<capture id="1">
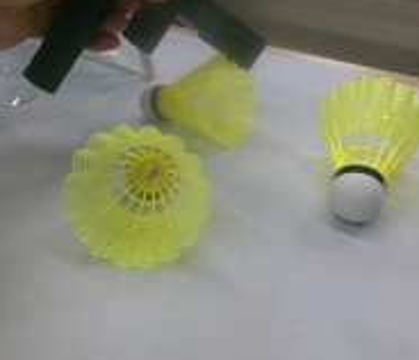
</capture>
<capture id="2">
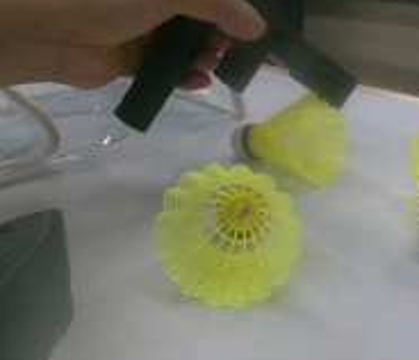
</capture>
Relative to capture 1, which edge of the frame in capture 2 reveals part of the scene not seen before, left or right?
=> Left
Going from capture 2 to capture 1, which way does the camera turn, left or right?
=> Right
